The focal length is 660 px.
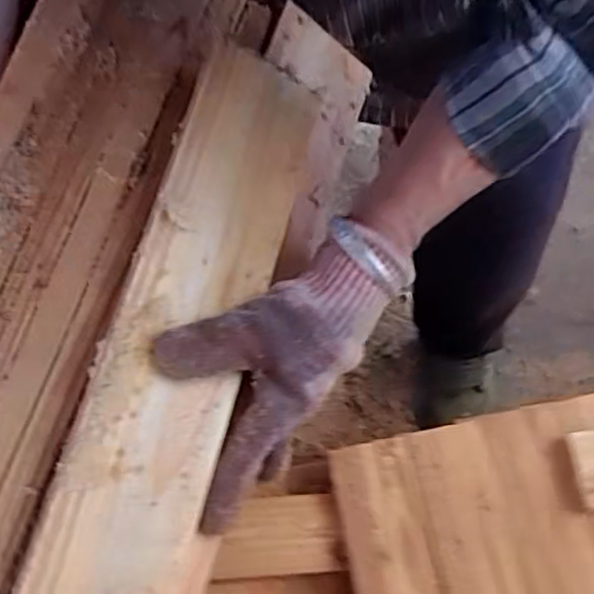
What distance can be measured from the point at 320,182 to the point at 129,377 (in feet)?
0.634

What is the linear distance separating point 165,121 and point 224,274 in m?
0.107

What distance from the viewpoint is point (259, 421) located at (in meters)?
0.355

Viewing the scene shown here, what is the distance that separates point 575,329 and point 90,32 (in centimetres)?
81.7

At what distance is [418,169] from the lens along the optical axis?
0.364 m

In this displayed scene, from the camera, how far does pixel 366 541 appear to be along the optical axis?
0.555m

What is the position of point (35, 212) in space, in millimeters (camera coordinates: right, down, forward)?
(-143, -41, 386)

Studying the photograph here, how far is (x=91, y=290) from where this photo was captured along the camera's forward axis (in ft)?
1.236

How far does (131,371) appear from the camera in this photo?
1.089 feet

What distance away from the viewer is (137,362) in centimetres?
33.4

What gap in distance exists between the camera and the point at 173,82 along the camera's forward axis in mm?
435

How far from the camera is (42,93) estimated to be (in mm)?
404

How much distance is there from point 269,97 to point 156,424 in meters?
0.208

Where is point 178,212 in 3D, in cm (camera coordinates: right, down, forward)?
(-6.1, -3.8, 36.5)

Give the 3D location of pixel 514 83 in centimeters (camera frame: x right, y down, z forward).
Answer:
(10.2, -9.4, 34.5)

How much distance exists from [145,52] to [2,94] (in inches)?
3.41

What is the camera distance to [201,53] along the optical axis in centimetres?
44.7
